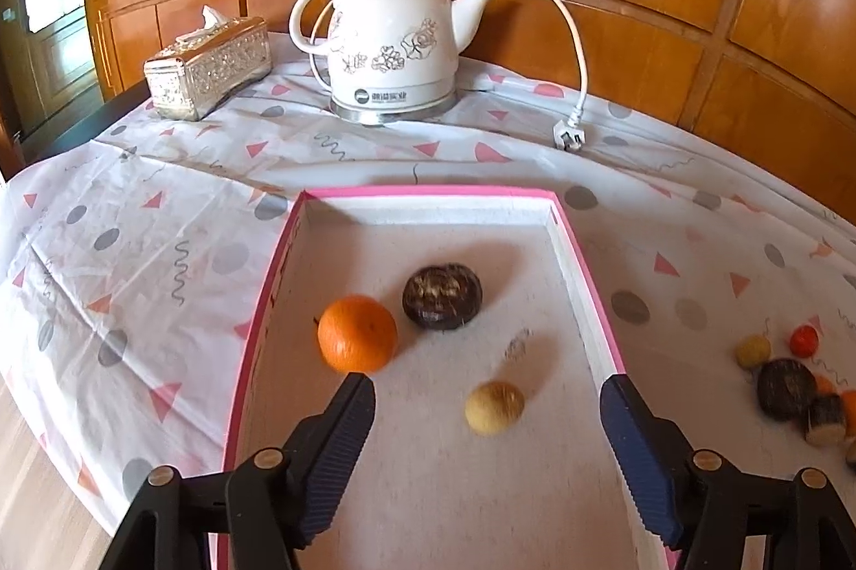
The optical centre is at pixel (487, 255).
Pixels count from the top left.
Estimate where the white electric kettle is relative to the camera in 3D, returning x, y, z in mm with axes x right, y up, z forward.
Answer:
(-85, 231, 329)
